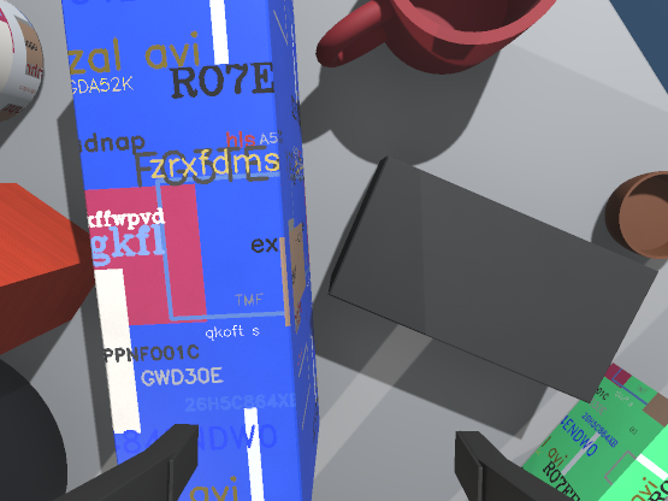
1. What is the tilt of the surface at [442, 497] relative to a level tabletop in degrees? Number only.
0
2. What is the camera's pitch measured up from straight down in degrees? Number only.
8
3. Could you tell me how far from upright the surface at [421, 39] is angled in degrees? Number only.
0
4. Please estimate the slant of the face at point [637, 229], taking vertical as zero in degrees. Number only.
90
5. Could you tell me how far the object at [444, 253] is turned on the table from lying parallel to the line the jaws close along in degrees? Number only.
21
